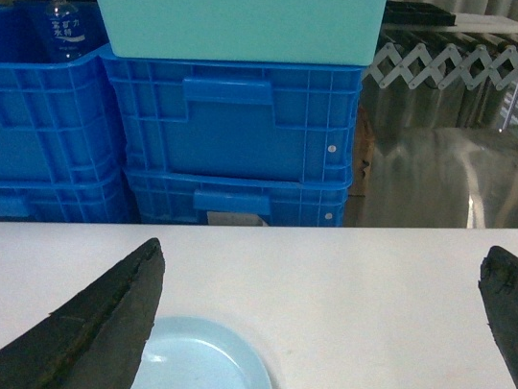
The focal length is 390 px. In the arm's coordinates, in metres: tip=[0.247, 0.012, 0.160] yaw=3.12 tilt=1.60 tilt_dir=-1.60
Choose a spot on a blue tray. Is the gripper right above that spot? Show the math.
Blue tray: at (200, 361)
Spot straight below the gripper: below the picture
Error right in the picture ≈ -0.087 m
Error up in the picture ≈ 0.139 m
Picture right, in the arm's axes = (cos(yaw), sin(yaw)) = (cos(3.12), sin(3.12)) = (-1.000, 0.022)
Picture up, in the arm's axes = (-sin(yaw), cos(yaw)) = (-0.022, -1.000)
Move = error right · picture right + error up · picture up = -0.087 · (-1.000, 0.022) + 0.139 · (-0.022, -1.000) = (0.084, -0.141) m
Goal = tip + move = (0.247, 0.012) + (0.084, -0.141) = (0.331, -0.129) m
Distance to move = √(0.084² + (-0.141)²) = 0.164 m
Lined up (within 0.02 m)? 0.164 ≥ 0.02, so no
